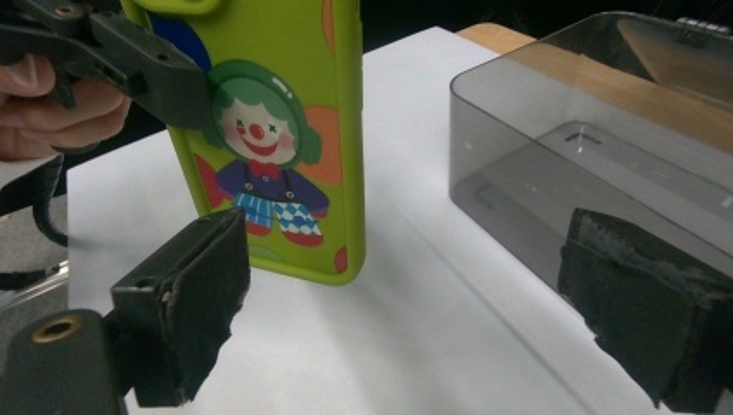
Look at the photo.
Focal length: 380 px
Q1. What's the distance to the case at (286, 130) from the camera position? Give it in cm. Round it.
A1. Approximately 13 cm

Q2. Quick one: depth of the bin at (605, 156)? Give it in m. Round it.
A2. Approximately 0.32 m

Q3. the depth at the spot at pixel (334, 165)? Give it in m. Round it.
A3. Approximately 0.13 m

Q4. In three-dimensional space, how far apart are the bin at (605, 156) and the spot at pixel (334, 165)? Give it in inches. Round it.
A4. Approximately 11 in

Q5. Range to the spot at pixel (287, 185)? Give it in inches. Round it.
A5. Approximately 6 in

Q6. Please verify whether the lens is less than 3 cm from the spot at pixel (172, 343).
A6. Nope

